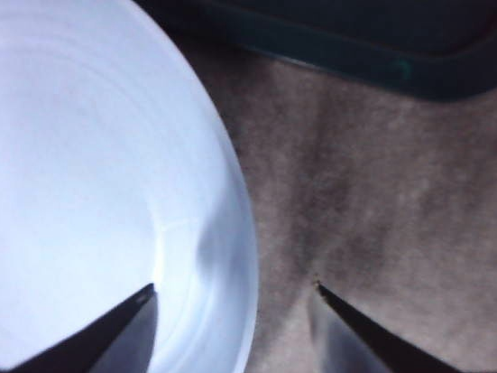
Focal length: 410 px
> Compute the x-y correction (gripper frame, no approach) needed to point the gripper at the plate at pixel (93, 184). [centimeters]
Shift 5.3cm to the left and 2.8cm up.
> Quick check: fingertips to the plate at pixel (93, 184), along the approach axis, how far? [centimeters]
4.2cm ahead.
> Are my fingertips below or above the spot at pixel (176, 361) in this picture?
In the picture, the fingertips are above the spot at pixel (176, 361).
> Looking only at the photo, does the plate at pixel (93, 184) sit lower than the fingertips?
No.
